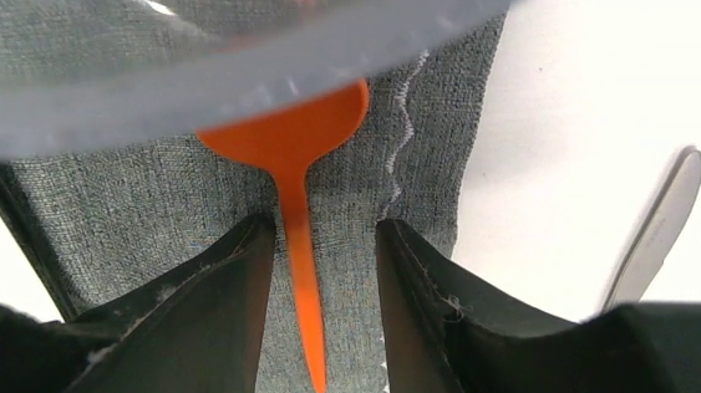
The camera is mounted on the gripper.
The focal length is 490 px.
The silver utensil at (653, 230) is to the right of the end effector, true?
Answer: yes
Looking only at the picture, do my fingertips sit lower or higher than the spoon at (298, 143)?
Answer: lower
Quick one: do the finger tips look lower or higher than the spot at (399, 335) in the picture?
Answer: higher
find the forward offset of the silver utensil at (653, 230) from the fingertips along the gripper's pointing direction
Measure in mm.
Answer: around 15mm
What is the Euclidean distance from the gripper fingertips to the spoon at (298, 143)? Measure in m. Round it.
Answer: around 0.03m
